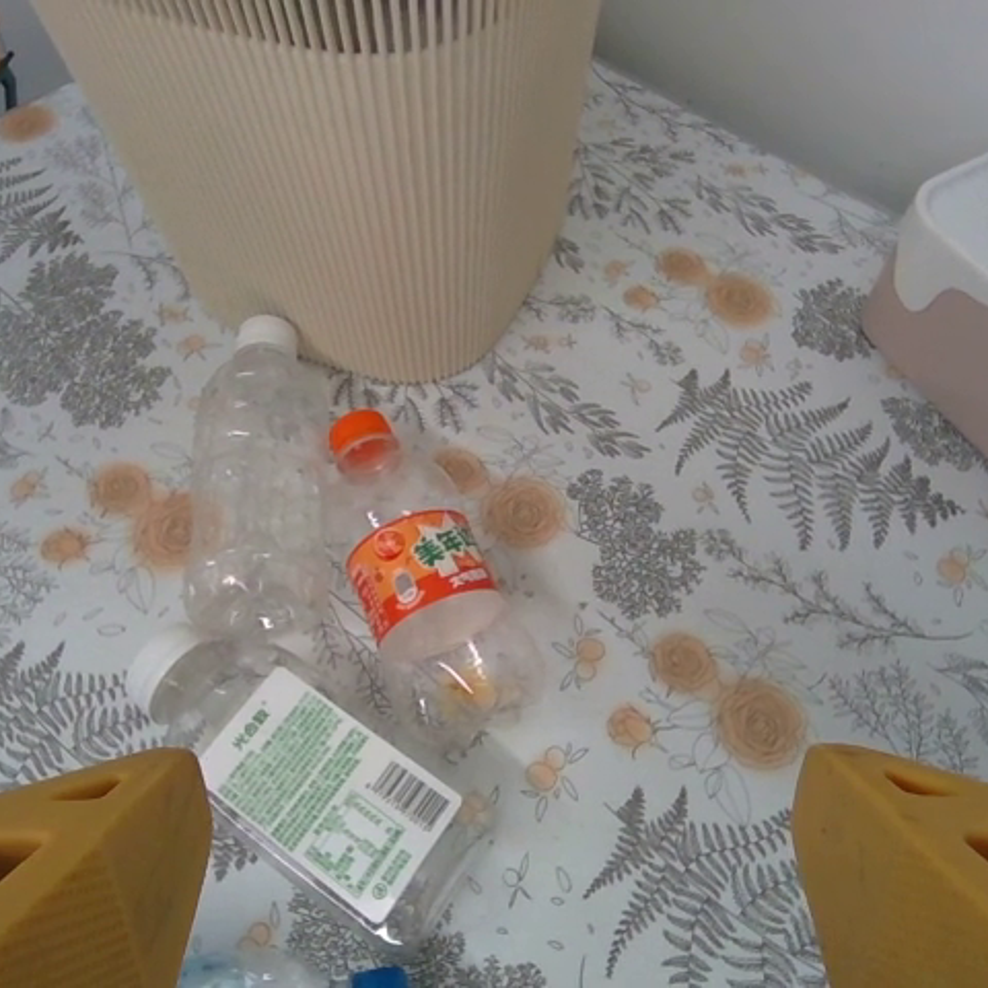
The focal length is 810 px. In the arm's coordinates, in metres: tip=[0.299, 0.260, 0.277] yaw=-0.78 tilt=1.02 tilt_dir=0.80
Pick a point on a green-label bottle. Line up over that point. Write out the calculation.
Green-label bottle: pixel (320, 793)
Going straight down, the gripper lands at: (501, 933)
Error right in the image ≈ -0.068 m
Error up in the image ≈ 0.044 m
Image right, in the arm's axes = (cos(yaw), sin(yaw)) = (cos(-0.78), sin(-0.78)) = (0.711, -0.703)
Image up, in the arm's axes = (-sin(yaw), cos(yaw)) = (0.703, 0.711)
Move = error right * image right + error up * image up = -0.068 * (0.711, -0.703) + 0.044 * (0.703, 0.711) = (-0.017, 0.079) m
Target = tip + move = (0.299, 0.260) + (-0.017, 0.079) = (0.282, 0.339) m
Distance to move = sqrt((-0.017)^2 + 0.079^2) = 0.081 m
Lined up before moving (within 0.02 m)? 0.081 >= 0.02, so no
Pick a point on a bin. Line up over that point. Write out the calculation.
Bin: pixel (350, 165)
Going straight down, the gripper lands at: (501, 933)
Error right in the image ≈ -0.059 m
Error up in the image ≈ 0.259 m
Image right, in the arm's axes = (cos(yaw), sin(yaw)) = (cos(-0.78), sin(-0.78)) = (0.711, -0.703)
Image up, in the arm's axes = (-sin(yaw), cos(yaw)) = (0.703, 0.711)
Move = error right * image right + error up * image up = -0.059 * (0.711, -0.703) + 0.259 * (0.703, 0.711) = (0.140, 0.226) m
Target = tip + move = (0.299, 0.260) + (0.140, 0.226) = (0.439, 0.486) m
Distance to move = sqrt(0.140^2 + 0.226^2) = 0.266 m
Lined up before moving (within 0.02 m)? 0.266 >= 0.02, so no
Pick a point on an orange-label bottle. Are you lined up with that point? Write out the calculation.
Orange-label bottle: pixel (422, 585)
Going straight down, the gripper lands at: (501, 933)
Error right in the image ≈ -0.031 m
Error up in the image ≈ 0.120 m
Image right, in the arm's axes = (cos(yaw), sin(yaw)) = (cos(-0.78), sin(-0.78)) = (0.711, -0.703)
Image up, in the arm's axes = (-sin(yaw), cos(yaw)) = (0.703, 0.711)
Move = error right * image right + error up * image up = -0.031 * (0.711, -0.703) + 0.120 * (0.703, 0.711) = (0.062, 0.107) m
Target = tip + move = (0.299, 0.260) + (0.062, 0.107) = (0.361, 0.367) m
Distance to move = sqrt(0.062^2 + 0.107^2) = 0.124 m
Lined up (within 0.02 m)? 0.124 >= 0.02, so no
